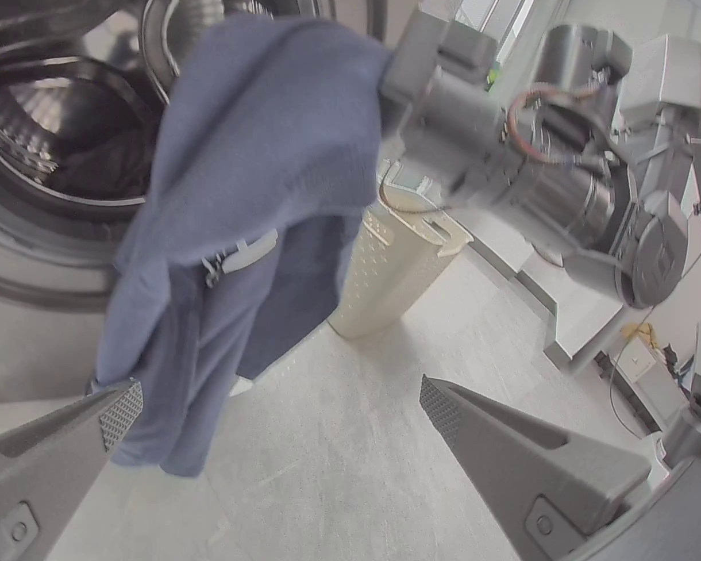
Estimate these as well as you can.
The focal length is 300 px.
the spot at pixel x=391, y=245 camera distance: 25.7 inches
the spot at pixel x=480, y=300 range from camera: 62.9 inches
viewer distance to the spot at pixel x=292, y=475: 18.7 inches
depth to the spot at pixel x=510, y=44: 57.7 inches
the spot at pixel x=292, y=475 / the spot at pixel x=228, y=494 distance: 4.6 inches
depth to the spot at pixel x=288, y=416: 21.8 inches
lens-to-spot at pixel x=401, y=453 distance: 25.0 inches
measured depth of the spot at pixel x=228, y=494: 15.4 inches
